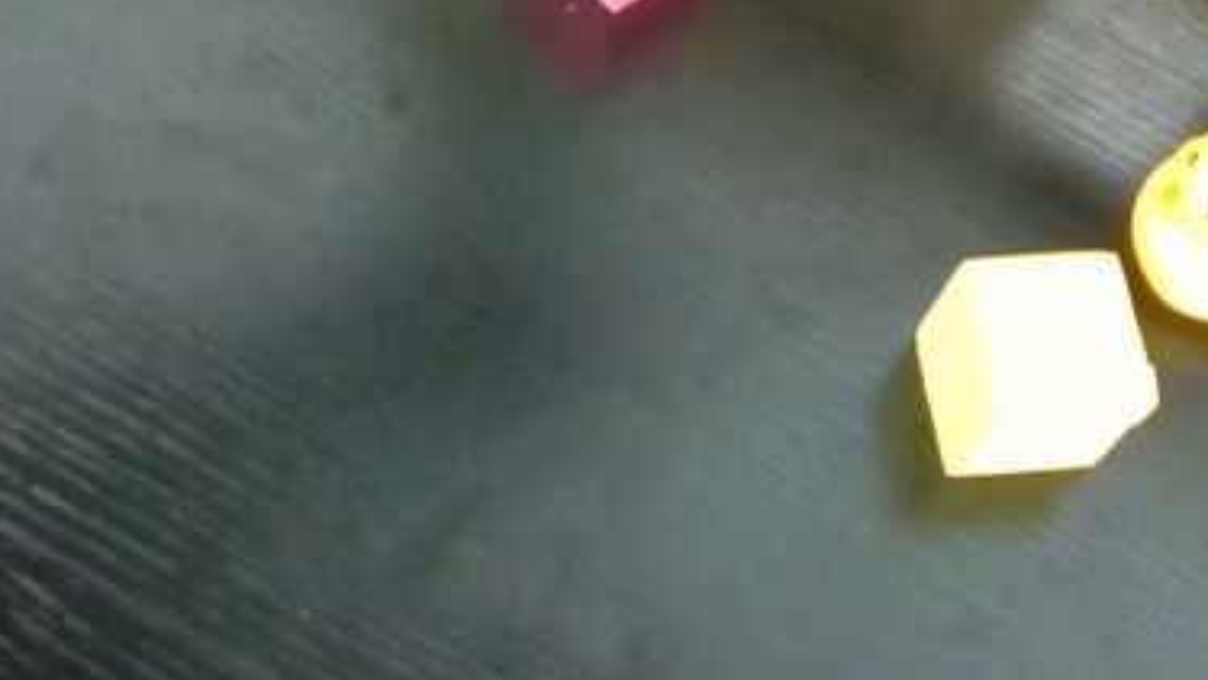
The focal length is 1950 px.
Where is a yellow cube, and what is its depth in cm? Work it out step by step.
Position in the image: (1038, 375)
Edges: (921, 371), (1146, 354)
Size in pixels = √((1146 - 921)² + (371 - 354)²) = 226 px
Real size ≈ 5.1 cm
Distance = focal length · real size / size in pixels = 1950 · 5.1 / 226 = 44.0 cm
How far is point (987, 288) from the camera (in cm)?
41.0
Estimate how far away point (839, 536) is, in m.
0.42
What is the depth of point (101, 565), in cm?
38.2
